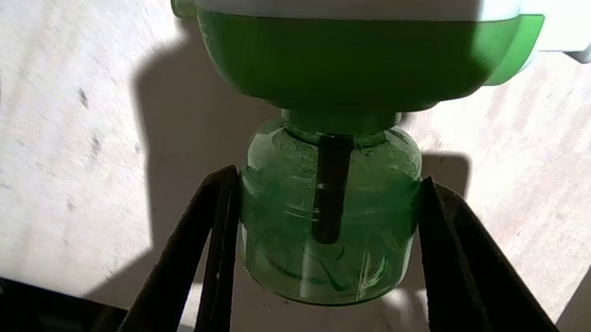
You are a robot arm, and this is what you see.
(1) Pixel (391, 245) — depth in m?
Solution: 0.117 m
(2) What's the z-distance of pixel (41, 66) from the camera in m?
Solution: 0.164 m
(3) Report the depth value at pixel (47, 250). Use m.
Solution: 0.184 m
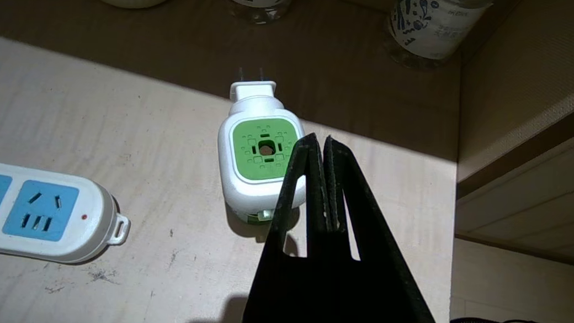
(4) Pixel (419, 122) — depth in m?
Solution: 0.315 m
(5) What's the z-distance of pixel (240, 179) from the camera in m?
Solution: 0.187 m
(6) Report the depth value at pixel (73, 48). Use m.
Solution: 0.298 m
